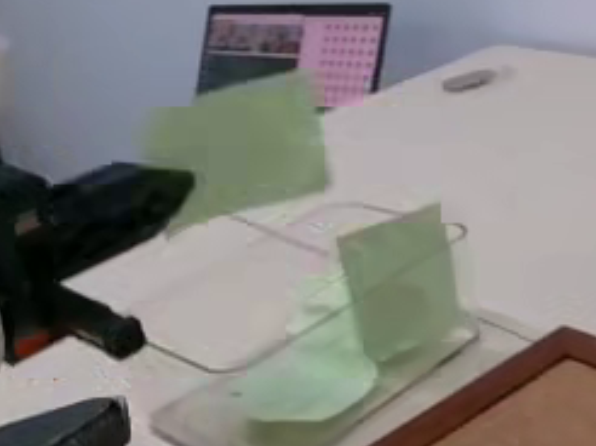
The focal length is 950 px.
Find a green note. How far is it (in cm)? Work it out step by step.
Pixel: (253, 146)
Endpoints: (174, 168), (321, 126)
Span in pixels = sqrt((321 - 174)^2 + (168 - 126)^2) = 153 px
Physical span ≈ 5.8 cm
Distance from the camera = focal length * physical span / span in pixels = 950 * 5.8 / 153 = 36.0 cm
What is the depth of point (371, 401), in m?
0.398
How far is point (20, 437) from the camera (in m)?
0.083
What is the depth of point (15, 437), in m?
0.083
